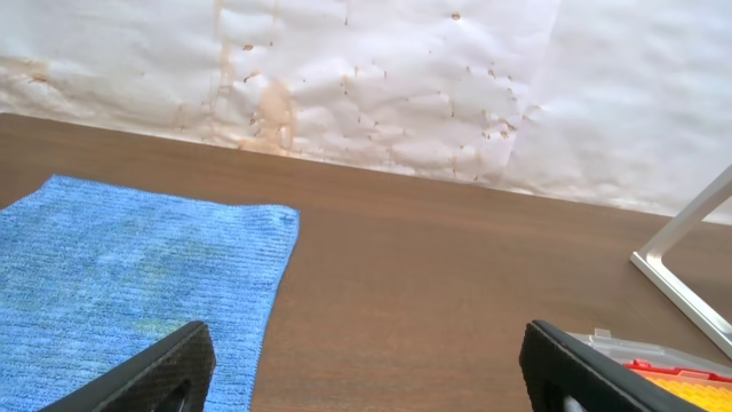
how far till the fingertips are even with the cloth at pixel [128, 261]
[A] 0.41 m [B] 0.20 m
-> [B] 0.20 m
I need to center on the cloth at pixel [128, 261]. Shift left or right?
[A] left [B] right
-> [A] left
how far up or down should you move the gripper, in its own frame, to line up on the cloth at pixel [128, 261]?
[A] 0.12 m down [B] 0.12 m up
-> [A] 0.12 m down
